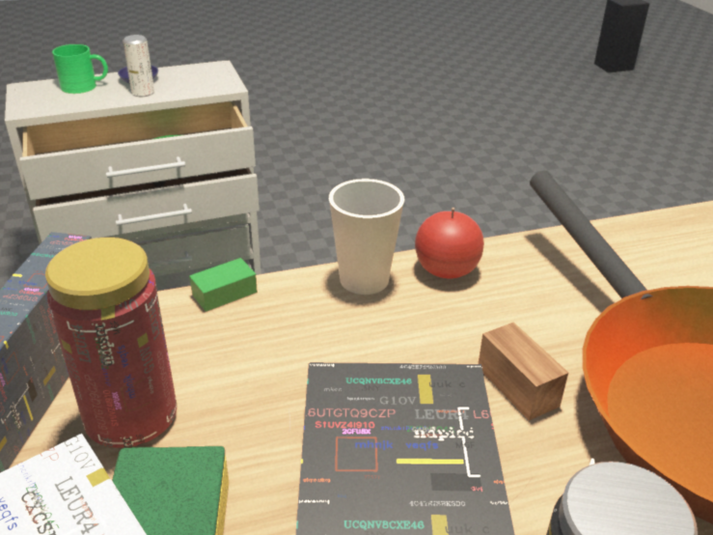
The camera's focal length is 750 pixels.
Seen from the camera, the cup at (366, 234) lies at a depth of 641 mm.
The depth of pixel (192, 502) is 460 mm.
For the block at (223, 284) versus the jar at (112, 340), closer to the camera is the jar.
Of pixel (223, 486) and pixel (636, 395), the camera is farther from pixel (636, 395).
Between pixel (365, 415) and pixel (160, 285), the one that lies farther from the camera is pixel (160, 285).
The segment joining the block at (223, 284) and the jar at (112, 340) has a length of 193 mm.
